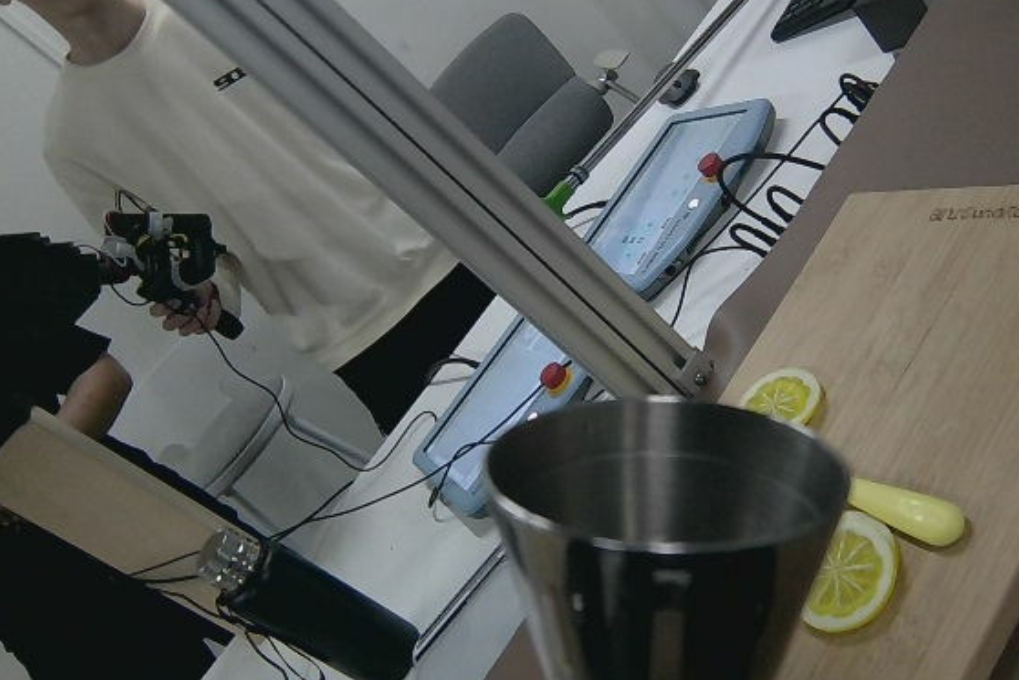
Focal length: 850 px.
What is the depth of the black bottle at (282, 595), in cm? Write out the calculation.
Physical size ≈ 22.9 cm
Edges: (203, 547), (407, 670)
Size in the image = sqrt((407 - 203)^2 + (670 - 547)^2) = 238 px
Depth = focal length * physical size / size in the image = 850 * 22.9 / 238 = 81.8 cm
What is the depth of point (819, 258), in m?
0.603
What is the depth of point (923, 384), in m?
0.467
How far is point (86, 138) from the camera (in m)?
1.358
